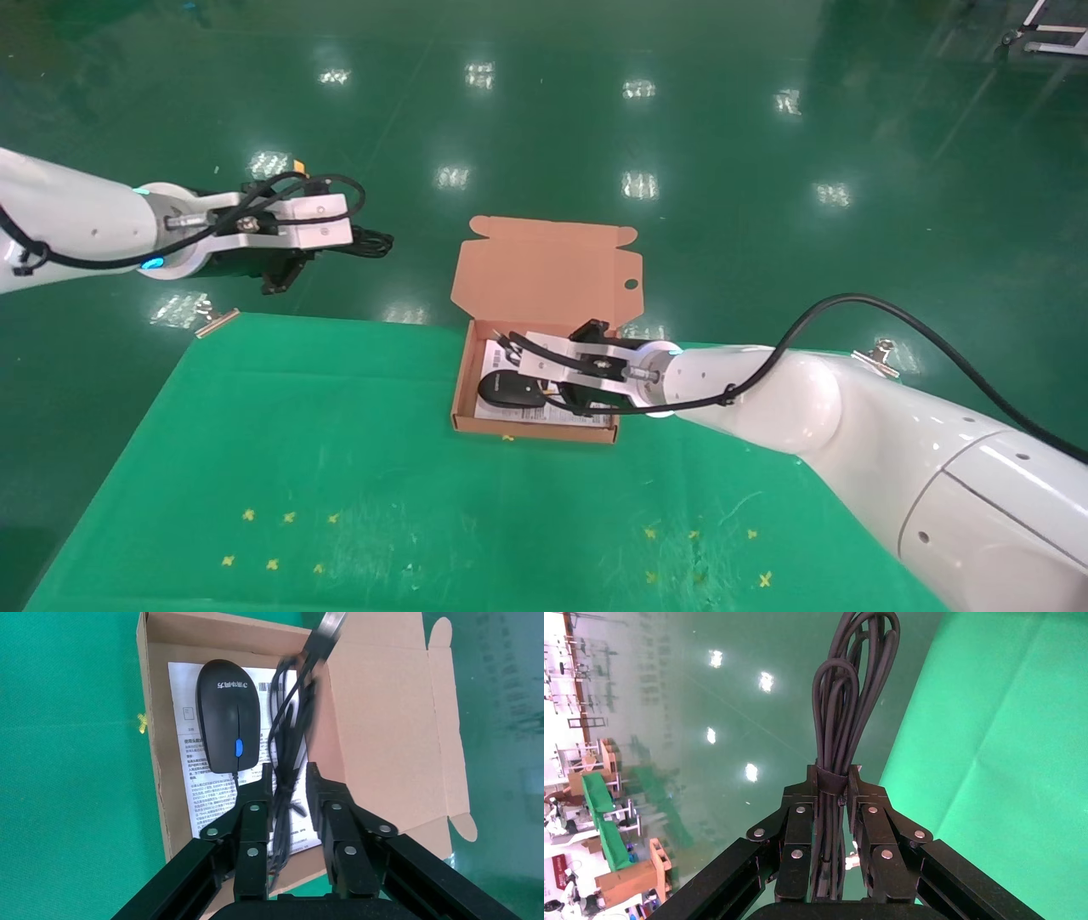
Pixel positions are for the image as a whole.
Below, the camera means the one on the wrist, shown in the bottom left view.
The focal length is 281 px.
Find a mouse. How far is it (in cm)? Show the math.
Pixel: (227, 718)
Opposite edges: (225, 660), (232, 774)
Apparent span = sqrt((232 - 225)^2 + (774 - 660)^2) = 114 px
True span: about 10.2 cm
Distance from the camera = focal length * true span / apparent span = 281 * 10.2 / 114 = 25.1 cm
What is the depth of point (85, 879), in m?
0.20
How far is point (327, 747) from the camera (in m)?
0.31
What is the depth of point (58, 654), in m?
0.21
